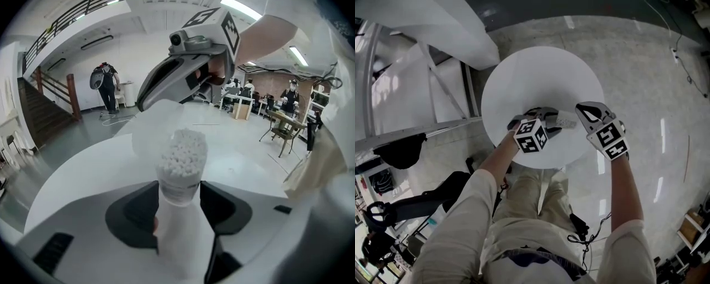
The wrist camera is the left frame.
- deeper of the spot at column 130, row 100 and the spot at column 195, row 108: The spot at column 195, row 108.
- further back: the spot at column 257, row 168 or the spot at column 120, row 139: The spot at column 120, row 139.
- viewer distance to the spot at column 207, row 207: 7.6 centimeters.
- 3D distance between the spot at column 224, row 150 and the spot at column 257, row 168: 8.6 centimeters.
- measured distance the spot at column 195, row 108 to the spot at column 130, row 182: 370.1 centimeters.
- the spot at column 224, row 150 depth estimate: 20.3 centimeters.
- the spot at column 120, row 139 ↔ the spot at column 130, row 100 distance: 290.7 centimeters.
